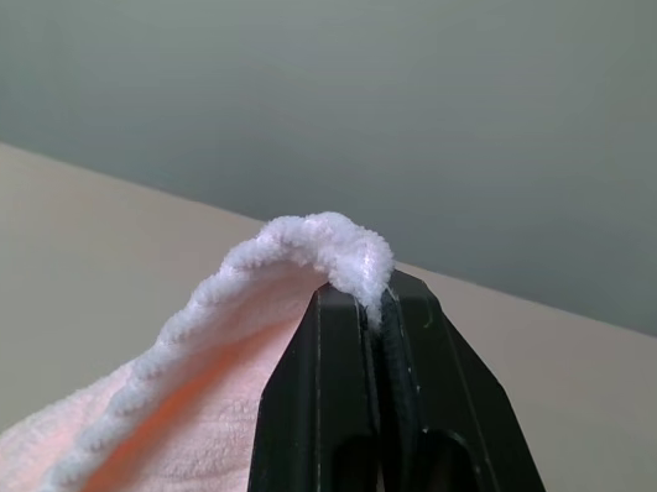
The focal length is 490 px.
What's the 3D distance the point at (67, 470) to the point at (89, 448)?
0.007 meters
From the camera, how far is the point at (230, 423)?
0.097 meters
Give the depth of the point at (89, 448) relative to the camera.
0.087 meters
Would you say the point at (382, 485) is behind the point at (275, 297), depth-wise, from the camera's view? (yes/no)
No
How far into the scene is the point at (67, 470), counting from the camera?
0.088 meters
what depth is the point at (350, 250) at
0.089 meters
